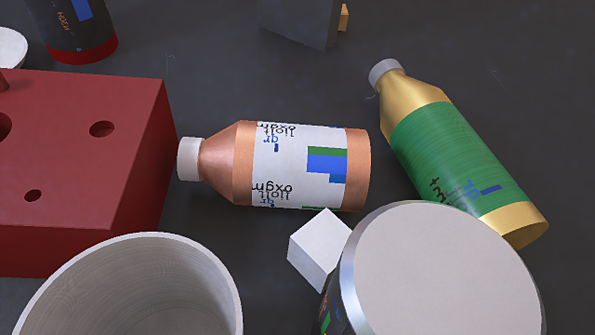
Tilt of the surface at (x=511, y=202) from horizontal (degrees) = 2
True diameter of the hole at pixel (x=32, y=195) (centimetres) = 0.8
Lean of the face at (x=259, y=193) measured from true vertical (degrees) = 11
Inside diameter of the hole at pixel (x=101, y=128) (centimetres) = 1.4
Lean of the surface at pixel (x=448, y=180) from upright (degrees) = 39
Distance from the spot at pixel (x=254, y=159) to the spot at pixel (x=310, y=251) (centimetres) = 6.5
